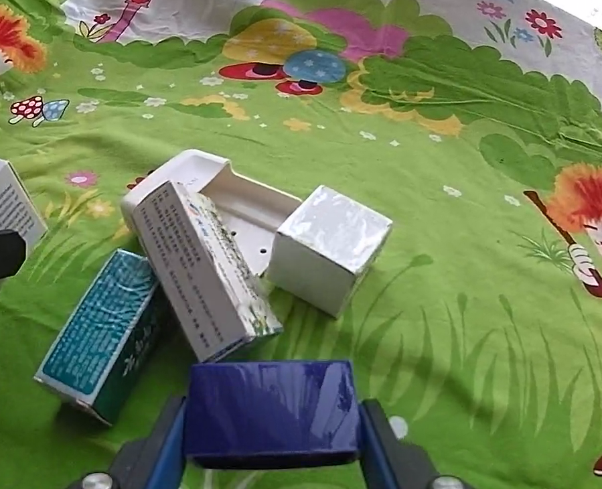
viewer distance to pixel (x=101, y=410):
13.2 cm
pixel (x=264, y=303)/pixel (x=242, y=115) farther from lens:
Pixel (x=242, y=115)
which farther pixel (x=191, y=138) vs pixel (x=132, y=36):
Pixel (x=132, y=36)
pixel (x=31, y=55) distance from lens:
32.0 cm
distance from camera to pixel (x=82, y=225):
21.7 cm
